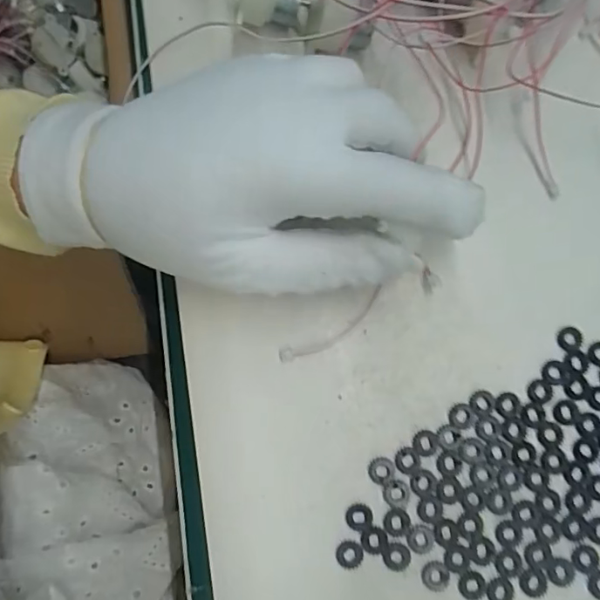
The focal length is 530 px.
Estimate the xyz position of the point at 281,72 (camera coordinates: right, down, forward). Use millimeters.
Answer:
(-7, -83, 194)

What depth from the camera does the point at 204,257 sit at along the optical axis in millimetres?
190

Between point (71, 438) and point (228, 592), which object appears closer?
point (228, 592)

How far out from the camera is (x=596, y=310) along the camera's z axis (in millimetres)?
224

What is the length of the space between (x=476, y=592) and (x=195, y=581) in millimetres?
109

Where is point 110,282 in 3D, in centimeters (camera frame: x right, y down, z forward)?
(-12.6, -1.1, 35.0)

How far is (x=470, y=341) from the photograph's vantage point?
0.223m

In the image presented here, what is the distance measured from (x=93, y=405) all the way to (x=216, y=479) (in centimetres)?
17.7

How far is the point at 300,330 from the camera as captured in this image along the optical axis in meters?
0.223

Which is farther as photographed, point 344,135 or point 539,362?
point 539,362

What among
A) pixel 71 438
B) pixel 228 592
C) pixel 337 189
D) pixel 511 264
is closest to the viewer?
pixel 337 189

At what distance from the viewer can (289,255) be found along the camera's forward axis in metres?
0.193

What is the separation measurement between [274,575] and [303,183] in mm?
150

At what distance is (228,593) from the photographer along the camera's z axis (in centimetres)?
20.6

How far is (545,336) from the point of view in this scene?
0.731ft

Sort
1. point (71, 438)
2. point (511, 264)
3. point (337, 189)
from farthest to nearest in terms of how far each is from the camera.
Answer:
point (71, 438)
point (511, 264)
point (337, 189)

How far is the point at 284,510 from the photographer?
0.211m

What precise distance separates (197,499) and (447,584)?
0.103 m

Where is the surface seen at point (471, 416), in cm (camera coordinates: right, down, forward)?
(7.0, 4.8, 21.7)

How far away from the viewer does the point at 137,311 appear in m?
0.365

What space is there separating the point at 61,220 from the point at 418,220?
5.37 inches

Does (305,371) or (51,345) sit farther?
(51,345)

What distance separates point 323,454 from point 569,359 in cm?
11.0
